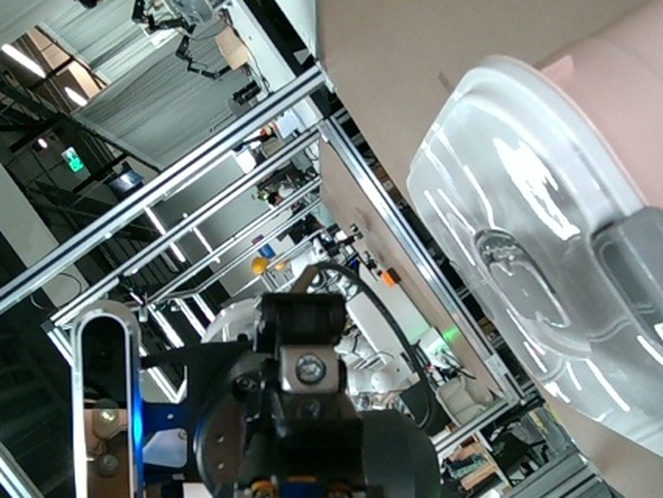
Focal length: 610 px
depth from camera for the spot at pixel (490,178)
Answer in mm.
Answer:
319 mm from the camera.
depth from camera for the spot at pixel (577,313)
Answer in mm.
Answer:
315 mm from the camera.
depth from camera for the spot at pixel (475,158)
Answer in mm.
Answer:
323 mm from the camera.
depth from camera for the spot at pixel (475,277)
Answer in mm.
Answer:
498 mm from the camera.
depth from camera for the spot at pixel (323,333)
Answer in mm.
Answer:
170 mm from the camera.
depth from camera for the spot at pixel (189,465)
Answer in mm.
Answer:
301 mm from the camera.
